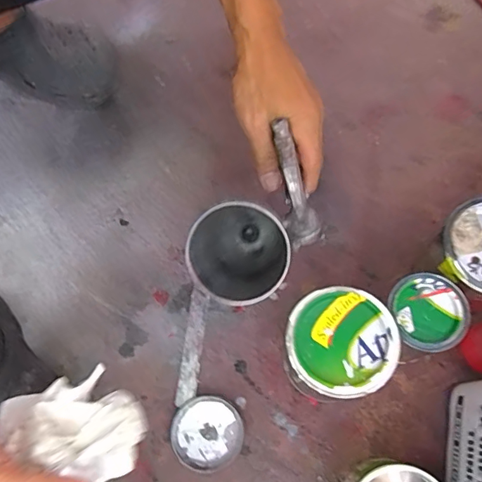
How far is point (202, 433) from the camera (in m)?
0.507
